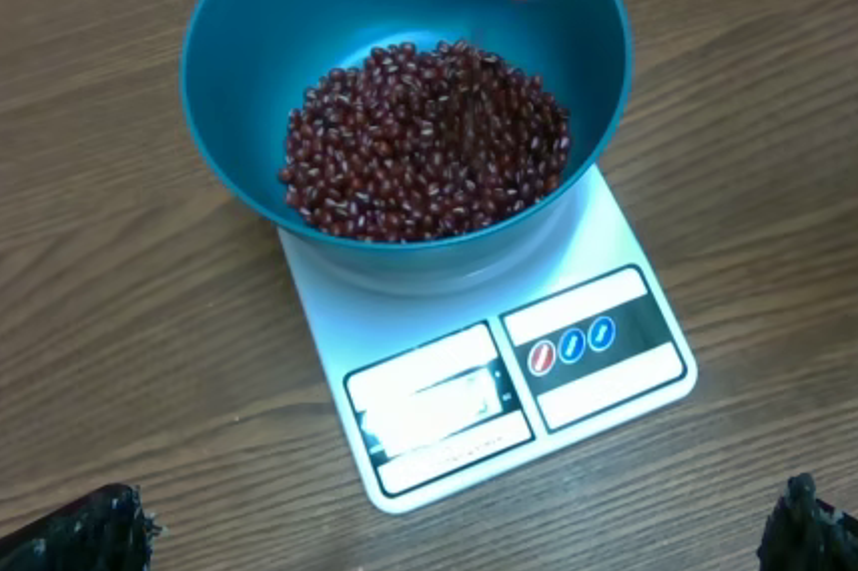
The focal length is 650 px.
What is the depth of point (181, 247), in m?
0.33
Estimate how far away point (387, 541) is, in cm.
27.6
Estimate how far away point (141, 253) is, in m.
0.33
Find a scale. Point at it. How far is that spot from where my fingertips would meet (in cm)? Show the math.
Where the fingertips would meet: at (459, 524), depth ≈ 9.5 cm
Scale: at (492, 365), depth ≈ 28.2 cm
Forward = object depth − fingertip depth = 28.2 − 9.5 = 18.7 cm
Right of the fingertips ≈ 1.2 cm
Down from the fingertips ≈ -0.3 cm
Total distance = √(forward² + right² + down²) = √(18.7² + 1.2² + (-0.3)²) = 18.7 cm
